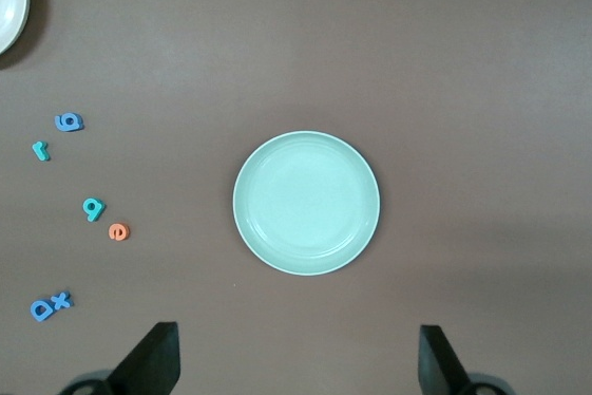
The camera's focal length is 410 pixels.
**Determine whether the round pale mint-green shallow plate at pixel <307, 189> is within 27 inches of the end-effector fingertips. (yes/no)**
Yes.

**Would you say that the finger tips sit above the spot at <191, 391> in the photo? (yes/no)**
Yes.

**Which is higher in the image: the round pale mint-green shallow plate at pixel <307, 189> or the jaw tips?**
The round pale mint-green shallow plate at pixel <307, 189>.

